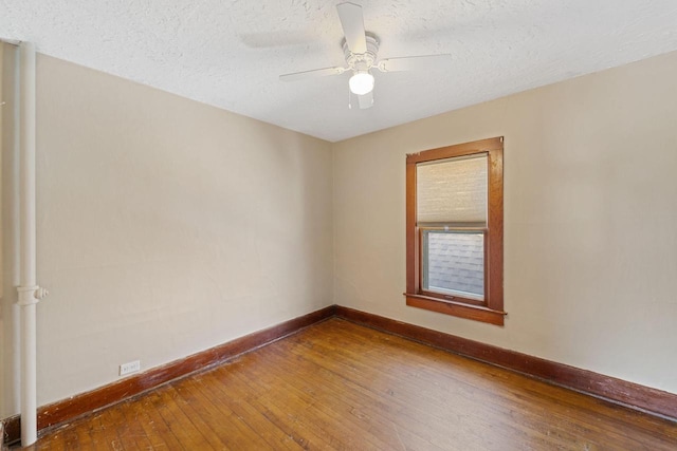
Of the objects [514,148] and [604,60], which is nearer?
[604,60]

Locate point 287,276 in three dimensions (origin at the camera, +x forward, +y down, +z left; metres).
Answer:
(3.33, 0.61, 0.62)

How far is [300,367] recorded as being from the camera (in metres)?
2.54

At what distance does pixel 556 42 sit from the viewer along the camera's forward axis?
5.79ft

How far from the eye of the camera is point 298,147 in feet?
11.4

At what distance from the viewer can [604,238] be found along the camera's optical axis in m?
2.09

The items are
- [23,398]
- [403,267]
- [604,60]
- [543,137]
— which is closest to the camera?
[23,398]

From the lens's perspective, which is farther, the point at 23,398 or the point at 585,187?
the point at 585,187

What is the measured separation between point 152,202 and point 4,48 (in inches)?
47.1

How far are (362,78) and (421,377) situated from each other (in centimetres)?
236

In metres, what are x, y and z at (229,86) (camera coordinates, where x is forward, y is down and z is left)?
(2.28, -1.16, 0.91)

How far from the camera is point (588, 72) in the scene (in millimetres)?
2111

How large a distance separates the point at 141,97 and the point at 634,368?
424cm

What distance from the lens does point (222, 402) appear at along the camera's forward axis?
6.68ft

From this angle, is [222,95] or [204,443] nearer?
[204,443]

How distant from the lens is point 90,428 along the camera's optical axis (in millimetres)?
1783

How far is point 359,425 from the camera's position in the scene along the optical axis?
180 centimetres

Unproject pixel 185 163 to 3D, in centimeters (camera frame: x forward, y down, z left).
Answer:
(247, -56, 137)

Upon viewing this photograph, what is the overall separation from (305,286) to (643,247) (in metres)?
3.10

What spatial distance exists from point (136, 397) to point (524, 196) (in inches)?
140

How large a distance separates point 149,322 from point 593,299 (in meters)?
3.52

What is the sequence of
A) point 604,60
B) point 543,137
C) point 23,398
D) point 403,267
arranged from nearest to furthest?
point 23,398 → point 604,60 → point 543,137 → point 403,267

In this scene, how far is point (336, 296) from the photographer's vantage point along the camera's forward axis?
12.7 ft
